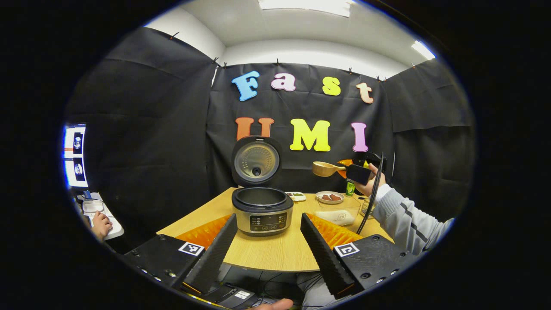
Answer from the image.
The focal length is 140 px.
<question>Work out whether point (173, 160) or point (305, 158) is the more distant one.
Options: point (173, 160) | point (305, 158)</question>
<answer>point (305, 158)</answer>
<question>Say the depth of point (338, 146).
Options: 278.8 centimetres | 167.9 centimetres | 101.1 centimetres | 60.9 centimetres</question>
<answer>101.1 centimetres</answer>
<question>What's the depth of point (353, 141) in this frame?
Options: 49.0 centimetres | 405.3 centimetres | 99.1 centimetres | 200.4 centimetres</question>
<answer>99.1 centimetres</answer>
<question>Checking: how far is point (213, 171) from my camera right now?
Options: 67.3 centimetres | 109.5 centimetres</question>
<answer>109.5 centimetres</answer>
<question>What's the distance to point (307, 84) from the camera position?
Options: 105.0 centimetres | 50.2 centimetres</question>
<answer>105.0 centimetres</answer>
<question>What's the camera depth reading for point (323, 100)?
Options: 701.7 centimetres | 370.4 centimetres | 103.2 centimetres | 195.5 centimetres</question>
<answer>103.2 centimetres</answer>
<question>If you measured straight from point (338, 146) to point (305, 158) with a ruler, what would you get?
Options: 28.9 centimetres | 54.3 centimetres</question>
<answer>28.9 centimetres</answer>
